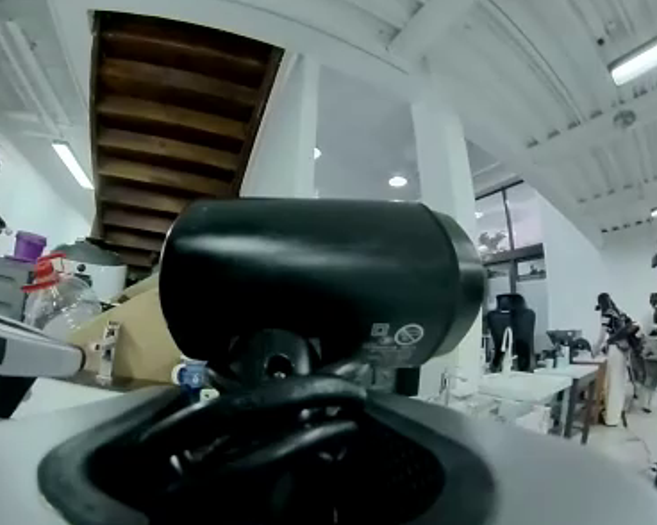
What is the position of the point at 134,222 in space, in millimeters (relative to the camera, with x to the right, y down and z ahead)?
(-1939, -414, 2245)

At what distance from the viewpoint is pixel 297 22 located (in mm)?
1226

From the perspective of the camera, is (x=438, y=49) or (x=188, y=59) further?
(x=438, y=49)

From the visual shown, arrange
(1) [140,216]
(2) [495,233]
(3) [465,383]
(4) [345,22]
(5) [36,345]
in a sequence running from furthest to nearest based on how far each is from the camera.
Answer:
(2) [495,233] > (1) [140,216] > (4) [345,22] > (3) [465,383] > (5) [36,345]

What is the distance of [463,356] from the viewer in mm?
1338

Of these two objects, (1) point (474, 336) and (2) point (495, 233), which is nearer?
(1) point (474, 336)

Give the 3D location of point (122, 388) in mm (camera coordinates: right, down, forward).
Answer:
(-520, 340, 531)

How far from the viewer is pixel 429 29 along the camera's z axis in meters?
1.351

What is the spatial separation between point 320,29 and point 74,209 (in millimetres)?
4265

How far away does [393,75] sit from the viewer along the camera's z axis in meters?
1.619

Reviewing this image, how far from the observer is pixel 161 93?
60.18 inches

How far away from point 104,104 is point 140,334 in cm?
192.3

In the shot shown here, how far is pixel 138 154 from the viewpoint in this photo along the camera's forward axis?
5.951 ft

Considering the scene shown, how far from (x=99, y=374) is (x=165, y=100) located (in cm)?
198.2

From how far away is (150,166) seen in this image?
6.351ft

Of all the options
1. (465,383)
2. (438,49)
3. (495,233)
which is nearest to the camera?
(465,383)

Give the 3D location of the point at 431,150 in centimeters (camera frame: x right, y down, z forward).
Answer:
(68.6, -71.3, 168.5)

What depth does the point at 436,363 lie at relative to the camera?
140.6cm

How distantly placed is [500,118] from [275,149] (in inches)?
84.73

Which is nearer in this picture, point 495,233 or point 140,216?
point 140,216

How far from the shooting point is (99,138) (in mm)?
1518

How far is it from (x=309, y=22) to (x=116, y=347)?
1.830 meters

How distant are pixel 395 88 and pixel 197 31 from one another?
4.712ft
